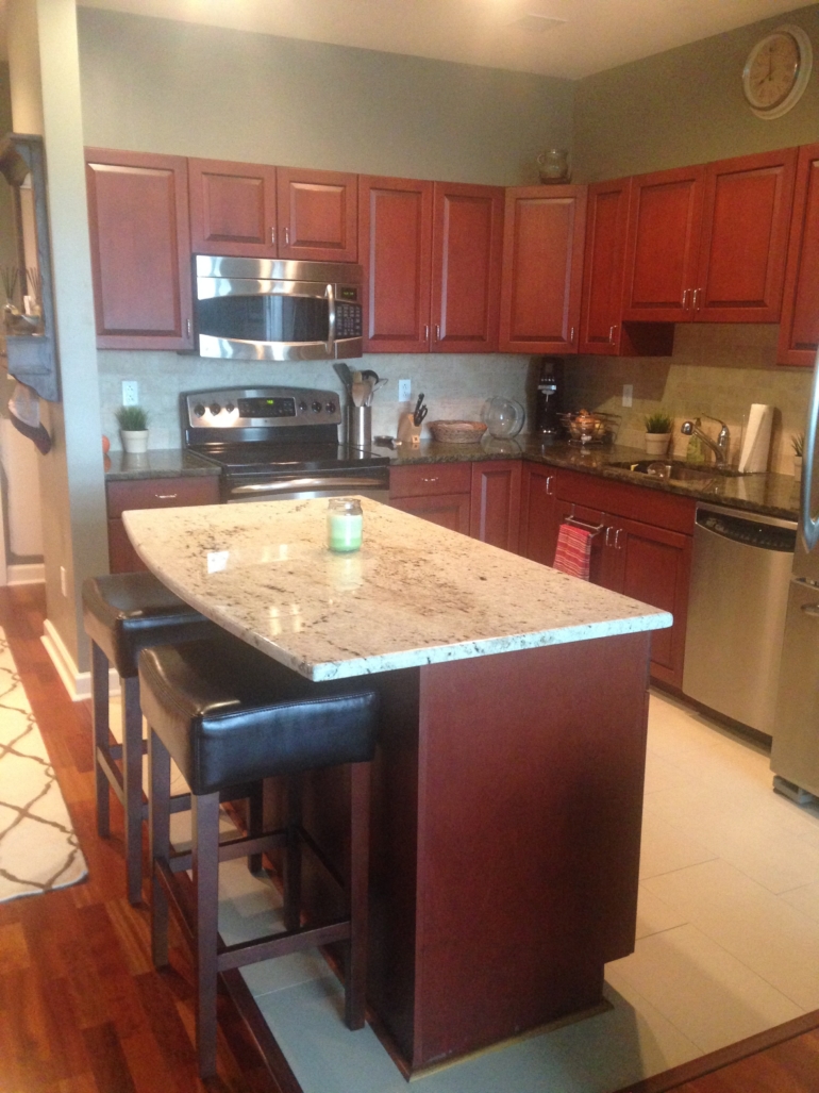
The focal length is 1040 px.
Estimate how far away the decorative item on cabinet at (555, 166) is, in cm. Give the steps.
Edge pixels: (553, 148), (553, 184)
Actual span ≈ 17.2 cm
Span in the image = 184 − 148 = 36 px
Depth = focal length × actual span ÷ span in the image = 1040 × 17.2 ÷ 36 = 496.9 cm
